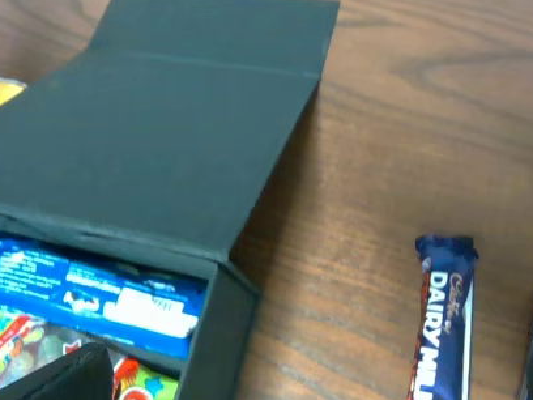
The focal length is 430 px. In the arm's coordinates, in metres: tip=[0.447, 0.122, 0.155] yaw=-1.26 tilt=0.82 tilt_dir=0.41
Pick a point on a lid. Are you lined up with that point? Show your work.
Lid: at (127, 154)
Spot straight below the gripper: (342, 386)
Offset right in the image ≈ -0.121 m
Offset up in the image ≈ 0.122 m
Image right, in the arm's axes = (cos(yaw), sin(yaw)) = (cos(-1.26), sin(-1.26)) = (0.306, -0.952)
Image up, in the arm's axes = (-sin(yaw), cos(yaw)) = (0.952, 0.306)
Move = offset right × image right + offset up × image up = -0.121 × (0.306, -0.952) + 0.122 × (0.952, 0.306) = (0.079, 0.153) m
Goal = tip + move = (0.447, 0.122) + (0.079, 0.153) = (0.526, 0.275) m
Distance to move = √(0.079² + 0.153²) = 0.172 m
Lined up (within 0.02 m)? 0.172 ≥ 0.02, so no
